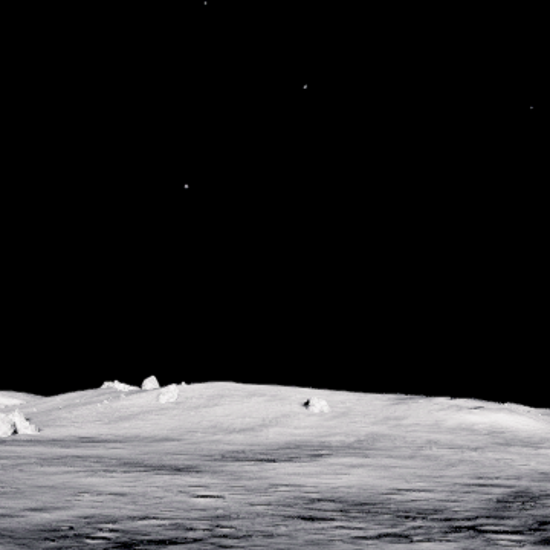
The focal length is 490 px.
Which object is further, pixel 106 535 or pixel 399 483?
pixel 399 483

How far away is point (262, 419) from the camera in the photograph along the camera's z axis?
66879 mm

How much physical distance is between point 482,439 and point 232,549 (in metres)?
52.9

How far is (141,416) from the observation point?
6765 centimetres

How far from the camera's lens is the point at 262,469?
1264 inches

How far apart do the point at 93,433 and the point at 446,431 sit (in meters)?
44.3

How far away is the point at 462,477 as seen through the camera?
33007 millimetres

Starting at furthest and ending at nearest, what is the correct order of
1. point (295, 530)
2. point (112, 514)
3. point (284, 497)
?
point (284, 497) > point (112, 514) > point (295, 530)

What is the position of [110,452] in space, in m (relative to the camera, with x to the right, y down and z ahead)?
(-14.48, 16.06, 39.58)

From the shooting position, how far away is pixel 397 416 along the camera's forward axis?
237ft

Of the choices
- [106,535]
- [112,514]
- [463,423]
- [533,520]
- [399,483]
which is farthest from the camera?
[463,423]

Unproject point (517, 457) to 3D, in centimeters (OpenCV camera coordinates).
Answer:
(2161, 1730, 4653)

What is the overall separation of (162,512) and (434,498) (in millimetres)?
13955

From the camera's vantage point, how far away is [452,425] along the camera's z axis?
6736cm

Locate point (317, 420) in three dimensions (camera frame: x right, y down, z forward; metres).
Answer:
(5.58, 21.07, 67.34)

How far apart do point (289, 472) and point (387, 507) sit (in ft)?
36.5

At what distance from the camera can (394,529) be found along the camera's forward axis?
17.1 m

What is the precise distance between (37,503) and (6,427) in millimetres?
40216

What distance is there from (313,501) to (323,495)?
76.0 inches

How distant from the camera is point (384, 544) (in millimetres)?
14834

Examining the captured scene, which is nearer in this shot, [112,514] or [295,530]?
[295,530]

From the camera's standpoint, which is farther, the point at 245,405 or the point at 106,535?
the point at 245,405

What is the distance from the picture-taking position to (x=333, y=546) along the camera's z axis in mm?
14294
